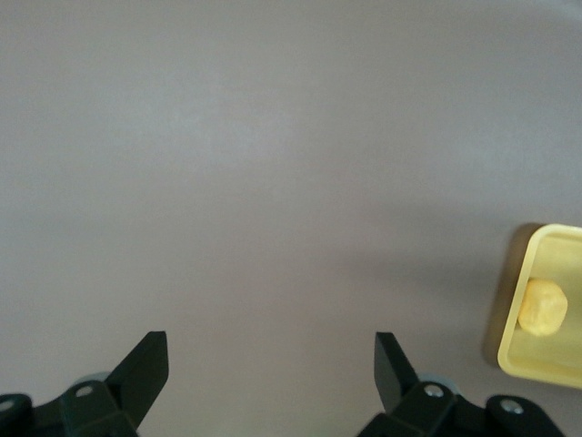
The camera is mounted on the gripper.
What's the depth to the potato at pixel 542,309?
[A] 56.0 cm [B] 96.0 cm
A
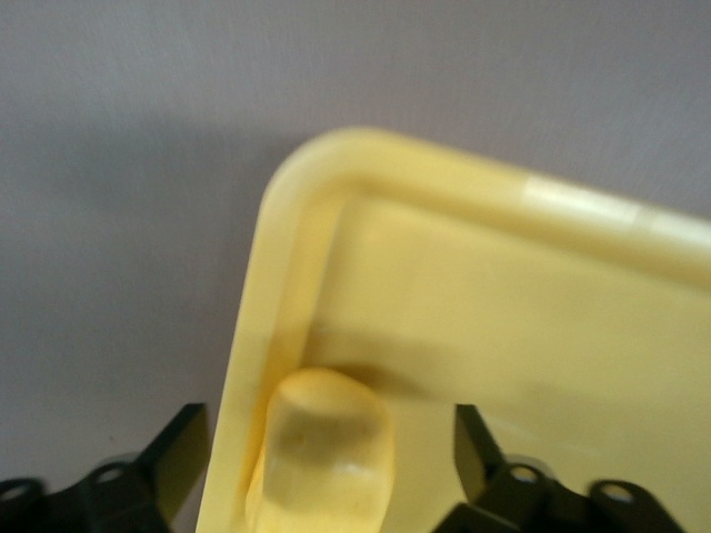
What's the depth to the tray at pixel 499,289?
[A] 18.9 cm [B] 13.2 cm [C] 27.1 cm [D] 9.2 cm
A
